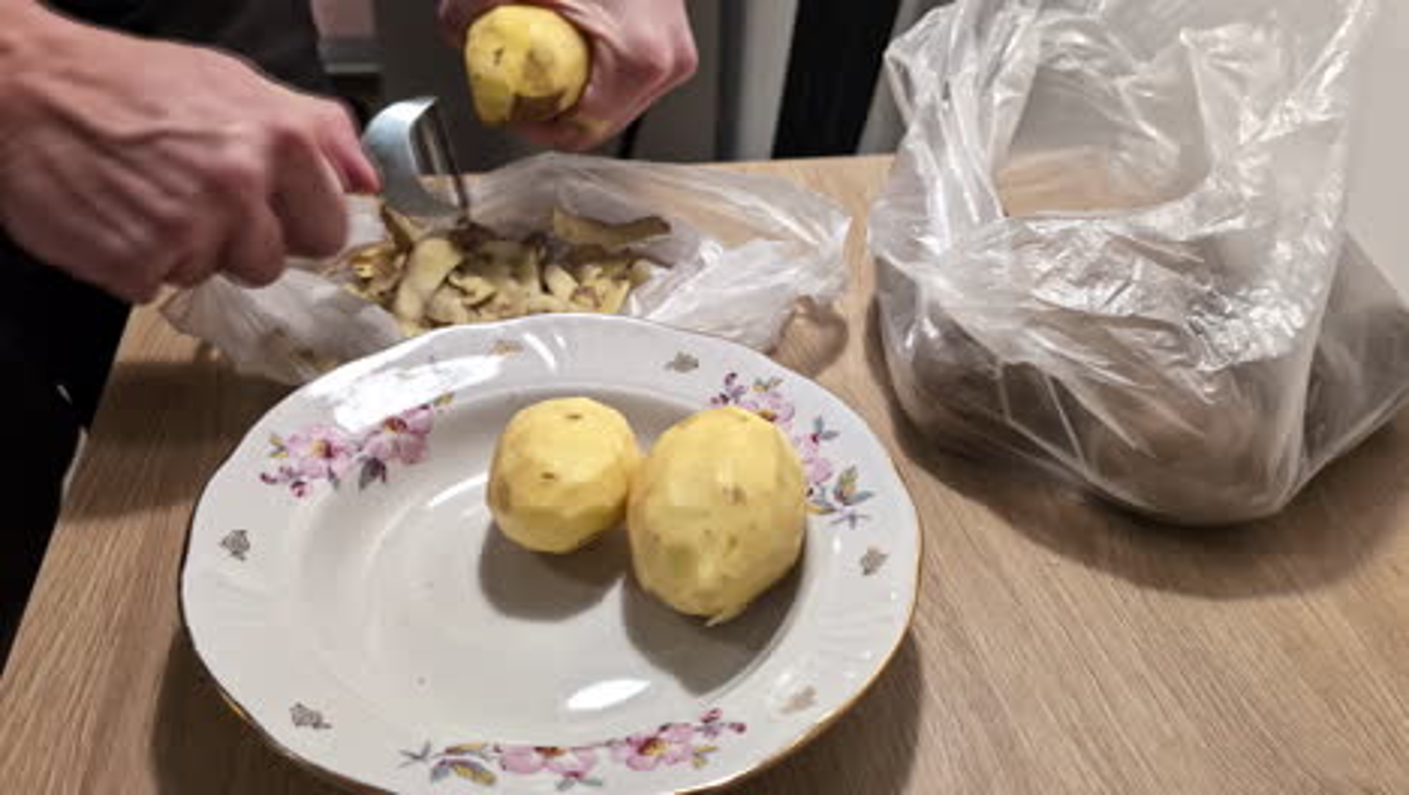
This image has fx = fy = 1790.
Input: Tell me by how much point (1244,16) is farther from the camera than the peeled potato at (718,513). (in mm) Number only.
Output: 143
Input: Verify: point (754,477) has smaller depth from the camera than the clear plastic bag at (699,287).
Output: yes
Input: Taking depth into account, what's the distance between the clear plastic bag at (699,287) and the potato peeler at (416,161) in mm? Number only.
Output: 137
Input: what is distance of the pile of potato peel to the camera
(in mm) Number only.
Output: 807
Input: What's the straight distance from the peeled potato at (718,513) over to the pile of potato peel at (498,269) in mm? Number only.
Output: 233
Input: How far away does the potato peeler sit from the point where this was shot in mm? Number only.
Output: 791
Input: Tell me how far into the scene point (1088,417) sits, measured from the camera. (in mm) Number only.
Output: 706
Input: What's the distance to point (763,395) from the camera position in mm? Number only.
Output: 703
